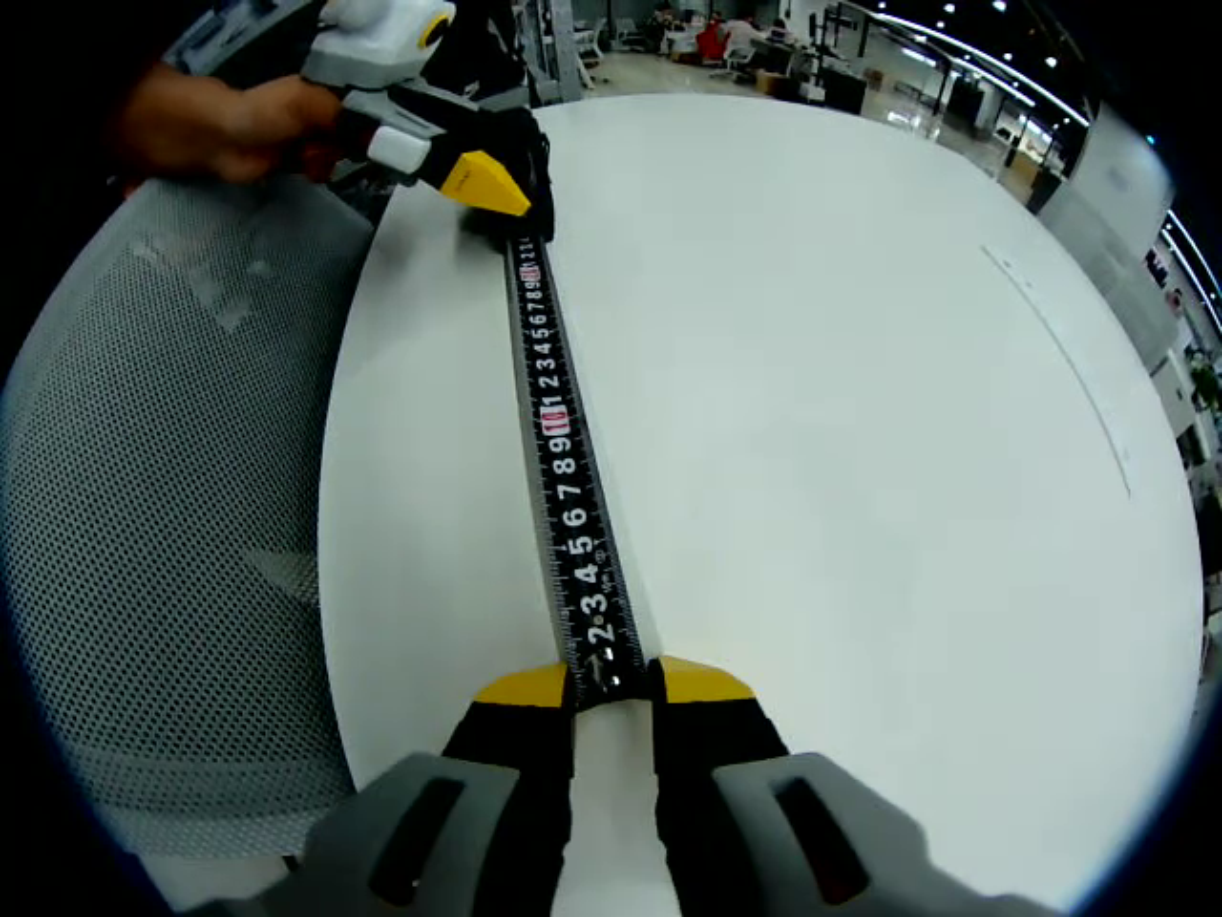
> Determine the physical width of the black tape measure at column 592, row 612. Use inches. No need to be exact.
To grasp the black tape measure at column 592, row 612, the gripper must open about 1 inch.
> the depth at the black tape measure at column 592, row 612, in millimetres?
From the lens, the black tape measure at column 592, row 612 is about 115 millimetres away.
